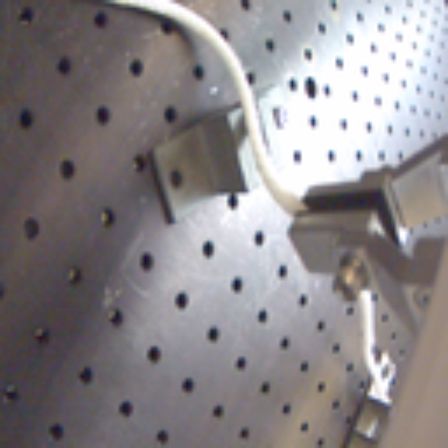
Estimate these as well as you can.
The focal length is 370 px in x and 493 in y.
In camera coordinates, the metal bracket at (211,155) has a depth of eighteen centimetres.
